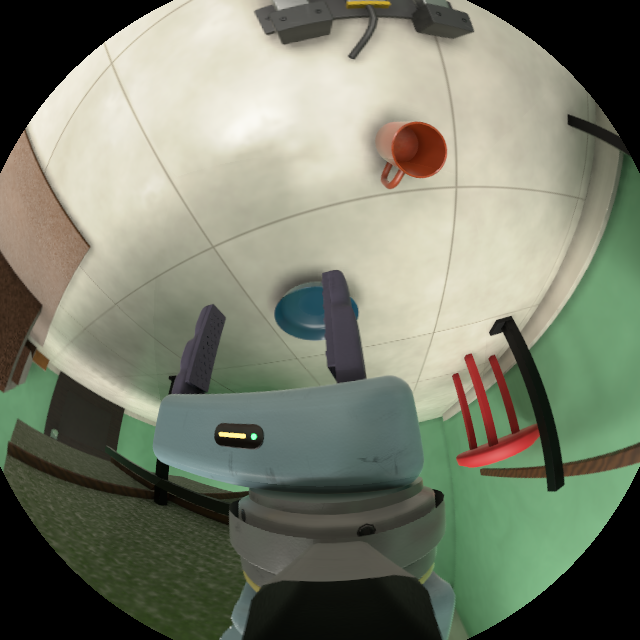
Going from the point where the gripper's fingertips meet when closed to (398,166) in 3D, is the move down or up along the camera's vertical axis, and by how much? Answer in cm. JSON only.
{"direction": "up", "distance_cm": 17.2}

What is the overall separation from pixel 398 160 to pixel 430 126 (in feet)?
0.354

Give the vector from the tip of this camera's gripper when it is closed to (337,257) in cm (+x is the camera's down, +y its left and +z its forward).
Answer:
(-11.0, -3.4, 31.0)

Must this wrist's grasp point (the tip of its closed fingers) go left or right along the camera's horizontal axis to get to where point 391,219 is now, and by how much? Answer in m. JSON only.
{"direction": "right", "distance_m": 0.133}

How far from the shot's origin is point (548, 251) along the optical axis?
0.355 metres

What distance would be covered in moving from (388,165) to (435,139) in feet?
0.292

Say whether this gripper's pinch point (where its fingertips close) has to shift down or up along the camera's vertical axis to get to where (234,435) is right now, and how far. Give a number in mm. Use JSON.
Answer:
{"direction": "down", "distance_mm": 56}

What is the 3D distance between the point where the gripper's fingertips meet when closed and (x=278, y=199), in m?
0.288

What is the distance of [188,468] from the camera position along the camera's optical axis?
0.171 ft

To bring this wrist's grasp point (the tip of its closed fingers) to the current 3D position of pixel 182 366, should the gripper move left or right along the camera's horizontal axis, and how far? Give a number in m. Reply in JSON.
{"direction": "left", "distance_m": 0.080}

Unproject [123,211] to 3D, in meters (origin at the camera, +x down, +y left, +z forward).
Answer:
(-0.234, 0.424, 0.272)

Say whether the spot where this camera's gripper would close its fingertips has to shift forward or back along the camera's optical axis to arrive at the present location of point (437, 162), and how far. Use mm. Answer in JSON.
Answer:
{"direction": "forward", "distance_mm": 84}

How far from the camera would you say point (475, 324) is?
2.097ft

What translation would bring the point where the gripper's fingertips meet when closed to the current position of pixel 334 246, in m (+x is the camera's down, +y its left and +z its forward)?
(-0.126, -0.026, 0.288)

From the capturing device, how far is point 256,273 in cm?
45.1

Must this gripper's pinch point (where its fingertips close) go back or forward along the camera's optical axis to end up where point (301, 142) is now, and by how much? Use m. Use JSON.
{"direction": "forward", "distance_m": 0.127}

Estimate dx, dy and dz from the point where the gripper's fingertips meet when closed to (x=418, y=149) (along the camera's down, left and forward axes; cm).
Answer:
(-25.3, -15.6, 11.9)

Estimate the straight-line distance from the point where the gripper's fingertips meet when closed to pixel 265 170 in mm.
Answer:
289

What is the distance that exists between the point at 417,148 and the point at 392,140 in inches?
4.41

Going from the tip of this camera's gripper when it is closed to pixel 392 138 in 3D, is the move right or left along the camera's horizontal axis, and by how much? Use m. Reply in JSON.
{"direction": "right", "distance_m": 0.084}
